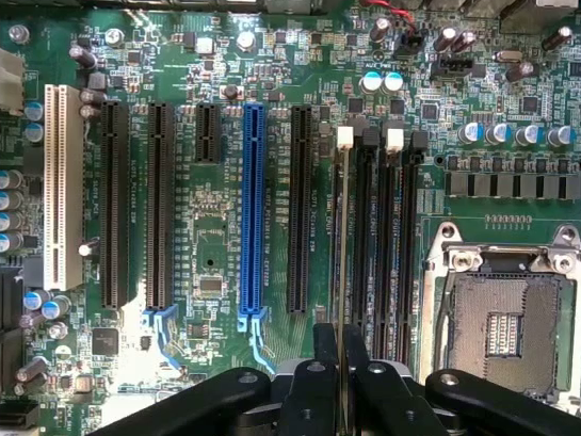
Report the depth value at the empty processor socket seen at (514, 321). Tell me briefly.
Depth: 18.9 centimetres.
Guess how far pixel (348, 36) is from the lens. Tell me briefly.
It's roughly 18.4 centimetres from the lens.
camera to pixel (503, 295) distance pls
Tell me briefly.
About 18.8 centimetres from the camera.
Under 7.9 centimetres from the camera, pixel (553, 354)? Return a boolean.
False
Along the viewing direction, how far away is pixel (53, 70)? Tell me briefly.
18.7 centimetres, roughly.
